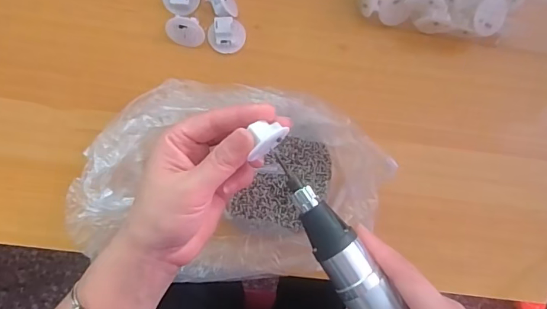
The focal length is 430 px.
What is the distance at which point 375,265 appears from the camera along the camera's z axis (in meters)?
0.272

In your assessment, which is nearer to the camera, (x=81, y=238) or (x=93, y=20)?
(x=81, y=238)

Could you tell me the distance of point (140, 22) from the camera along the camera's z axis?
0.396 m

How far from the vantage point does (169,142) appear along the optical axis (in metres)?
0.286

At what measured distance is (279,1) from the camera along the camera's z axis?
0.400 meters

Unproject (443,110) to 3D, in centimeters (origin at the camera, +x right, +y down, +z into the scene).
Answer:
(16.4, -4.3, 41.4)

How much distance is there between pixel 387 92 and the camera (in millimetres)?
404

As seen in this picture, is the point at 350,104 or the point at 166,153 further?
the point at 350,104

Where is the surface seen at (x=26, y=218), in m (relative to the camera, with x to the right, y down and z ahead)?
(-0.215, 0.056, 0.386)

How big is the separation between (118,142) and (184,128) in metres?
0.074

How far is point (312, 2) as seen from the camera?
39.8 centimetres

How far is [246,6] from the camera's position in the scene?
0.399 metres

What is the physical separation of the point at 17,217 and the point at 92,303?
0.505 feet

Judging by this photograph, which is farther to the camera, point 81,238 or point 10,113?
point 10,113

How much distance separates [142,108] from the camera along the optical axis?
1.120 feet

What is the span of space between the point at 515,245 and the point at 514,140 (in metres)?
0.102

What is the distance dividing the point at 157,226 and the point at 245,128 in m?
0.082

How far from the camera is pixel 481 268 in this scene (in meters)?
0.394

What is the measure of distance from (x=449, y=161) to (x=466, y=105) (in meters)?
0.058

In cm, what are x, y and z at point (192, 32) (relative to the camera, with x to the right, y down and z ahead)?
(-6.9, -10.4, 37.5)

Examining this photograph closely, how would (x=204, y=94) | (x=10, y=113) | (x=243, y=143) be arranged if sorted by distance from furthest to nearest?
(x=10, y=113), (x=204, y=94), (x=243, y=143)

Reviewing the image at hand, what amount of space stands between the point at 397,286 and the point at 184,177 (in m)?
0.148

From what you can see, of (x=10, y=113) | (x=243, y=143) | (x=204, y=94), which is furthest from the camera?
(x=10, y=113)
